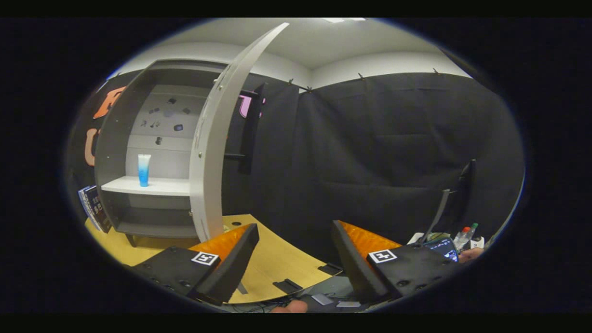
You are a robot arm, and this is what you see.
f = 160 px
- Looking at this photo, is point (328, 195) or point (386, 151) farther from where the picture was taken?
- point (328, 195)
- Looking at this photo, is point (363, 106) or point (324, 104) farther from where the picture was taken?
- point (324, 104)
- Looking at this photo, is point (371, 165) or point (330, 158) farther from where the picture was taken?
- point (330, 158)
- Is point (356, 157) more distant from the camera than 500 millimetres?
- yes
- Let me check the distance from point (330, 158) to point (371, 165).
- 319 millimetres
